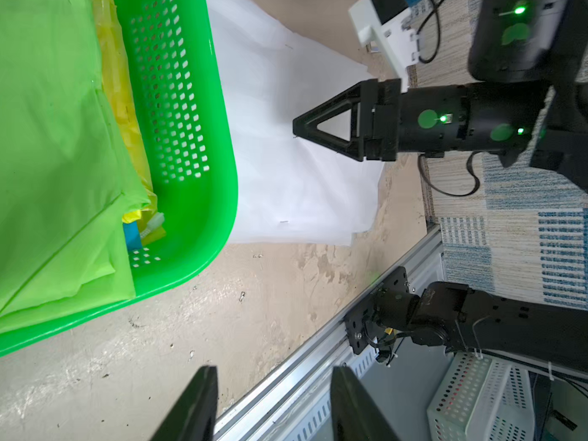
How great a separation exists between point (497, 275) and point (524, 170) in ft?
0.75

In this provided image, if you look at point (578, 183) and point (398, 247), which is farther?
point (398, 247)

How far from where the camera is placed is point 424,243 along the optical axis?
661 mm

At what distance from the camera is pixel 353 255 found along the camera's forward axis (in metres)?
0.48

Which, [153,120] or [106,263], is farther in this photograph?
[153,120]

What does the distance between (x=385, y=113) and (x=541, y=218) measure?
0.53m

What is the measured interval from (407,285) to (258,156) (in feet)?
1.33

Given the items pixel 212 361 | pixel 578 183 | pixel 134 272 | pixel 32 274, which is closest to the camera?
pixel 32 274

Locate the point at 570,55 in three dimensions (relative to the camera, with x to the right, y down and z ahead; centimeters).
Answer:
(19.6, -11.0, 21.0)

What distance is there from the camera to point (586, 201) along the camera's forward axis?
0.53 metres

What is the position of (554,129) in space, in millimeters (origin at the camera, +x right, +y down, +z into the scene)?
(204, -67, 231)

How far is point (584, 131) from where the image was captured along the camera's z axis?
8.67 inches

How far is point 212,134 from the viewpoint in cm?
22.0

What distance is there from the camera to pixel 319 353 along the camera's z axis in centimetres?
42.9

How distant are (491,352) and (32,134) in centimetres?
53.3

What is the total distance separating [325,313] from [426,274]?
0.34m

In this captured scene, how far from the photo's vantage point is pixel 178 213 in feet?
0.80

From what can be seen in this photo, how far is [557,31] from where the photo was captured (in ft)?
0.68

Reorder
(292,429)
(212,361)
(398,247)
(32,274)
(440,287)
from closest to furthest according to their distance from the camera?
1. (32,274)
2. (212,361)
3. (292,429)
4. (440,287)
5. (398,247)

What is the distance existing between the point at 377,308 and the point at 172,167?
1.328ft

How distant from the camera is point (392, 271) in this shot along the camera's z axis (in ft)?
1.86

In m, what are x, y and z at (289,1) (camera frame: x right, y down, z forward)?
(-0.007, -0.277, 0.383)
